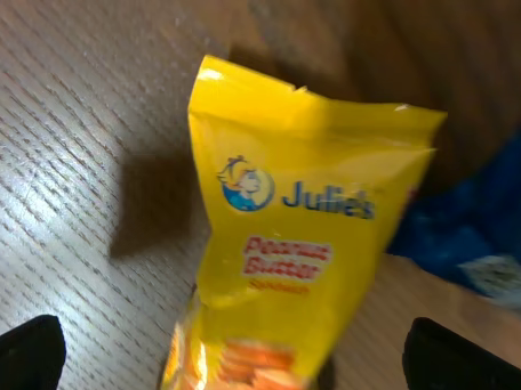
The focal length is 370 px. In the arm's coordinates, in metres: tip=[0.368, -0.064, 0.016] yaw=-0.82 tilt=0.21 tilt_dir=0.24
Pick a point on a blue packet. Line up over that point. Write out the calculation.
Blue packet: pixel (498, 235)
Going straight down, the gripper lands at: (227, 337)
Gap right in the image ~ 0.066 m
Gap up in the image ~ 0.027 m
Image right, in the arm's axes = (cos(yaw), sin(yaw)) = (cos(-0.82), sin(-0.82)) = (0.682, -0.731)
Image up, in the arm's axes = (-sin(yaw), cos(yaw)) = (0.731, 0.682)
Move = gap right * image right + gap up * image up = 0.066 * (0.682, -0.731) + 0.027 * (0.731, 0.682) = (0.065, -0.030) m
New position = tip + move = (0.368, -0.064) + (0.065, -0.030) = (0.433, -0.094) m
Length of the move = sqrt(0.065**2 + (-0.030)**2) = 0.072 m
Lined up before the move (within 0.02 m)? 0.072 >= 0.02, so no
